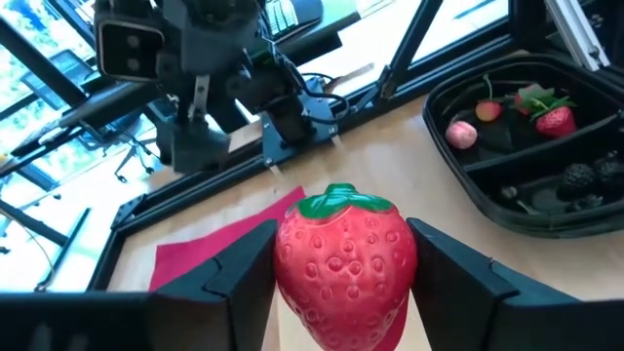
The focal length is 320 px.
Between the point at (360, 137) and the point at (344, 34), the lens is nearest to the point at (360, 137).
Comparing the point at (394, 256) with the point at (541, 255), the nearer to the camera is the point at (394, 256).
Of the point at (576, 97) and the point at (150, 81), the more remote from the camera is the point at (576, 97).
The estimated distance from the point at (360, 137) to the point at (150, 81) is 30.1 centimetres.
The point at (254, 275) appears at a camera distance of 7.4 centimetres.
